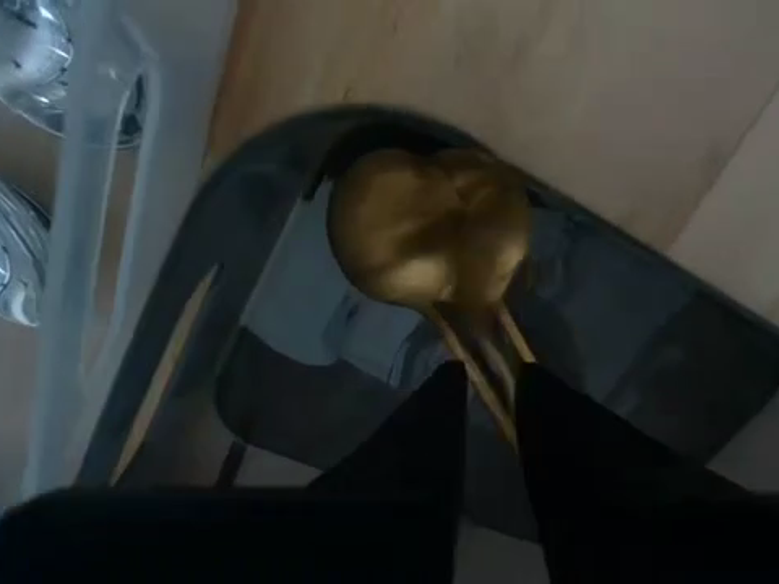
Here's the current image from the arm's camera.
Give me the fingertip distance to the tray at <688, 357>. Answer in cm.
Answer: Around 10.2 centimetres
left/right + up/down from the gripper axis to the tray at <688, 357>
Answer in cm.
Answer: 7.3 centimetres to the right; 2.6 centimetres down
